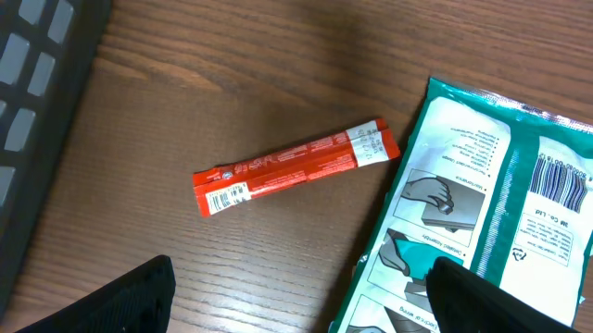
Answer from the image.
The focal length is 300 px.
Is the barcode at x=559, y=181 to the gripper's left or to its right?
I'm going with right.
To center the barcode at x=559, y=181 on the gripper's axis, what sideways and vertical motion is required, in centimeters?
The sideways and vertical offset from the gripper's axis to the barcode at x=559, y=181 is 17.8 cm to the right and 2.6 cm down.
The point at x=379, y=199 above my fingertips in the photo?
Yes.
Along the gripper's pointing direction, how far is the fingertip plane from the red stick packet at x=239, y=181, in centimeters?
12.6 cm from the fingertips.
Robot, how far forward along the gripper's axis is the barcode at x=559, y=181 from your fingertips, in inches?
Roughly 4.2 in.
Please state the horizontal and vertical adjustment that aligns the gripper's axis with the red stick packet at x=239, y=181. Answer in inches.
Move the gripper 1.7 in to the left and 1.5 in down.
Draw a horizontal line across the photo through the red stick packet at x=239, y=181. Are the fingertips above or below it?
The fingertips appear below the red stick packet at x=239, y=181 in the photo.
